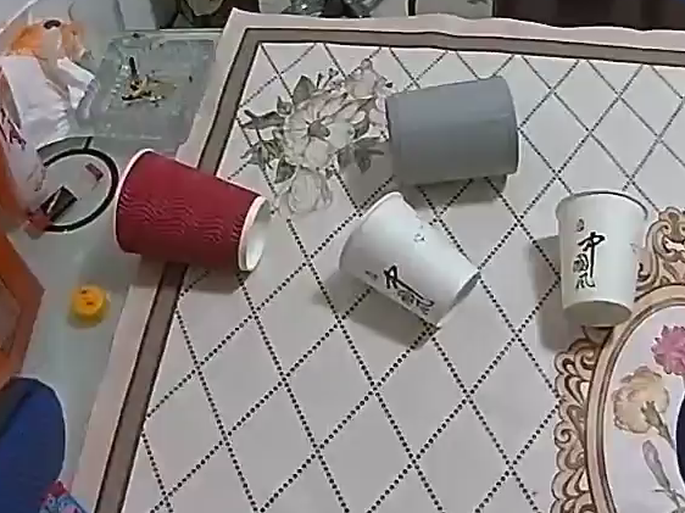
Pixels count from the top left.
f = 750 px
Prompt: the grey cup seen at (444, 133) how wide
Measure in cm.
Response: 10.3 centimetres.

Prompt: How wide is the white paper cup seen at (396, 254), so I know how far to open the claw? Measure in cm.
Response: 6.1 centimetres.

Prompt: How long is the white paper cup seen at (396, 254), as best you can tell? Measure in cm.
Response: 9.1 centimetres.

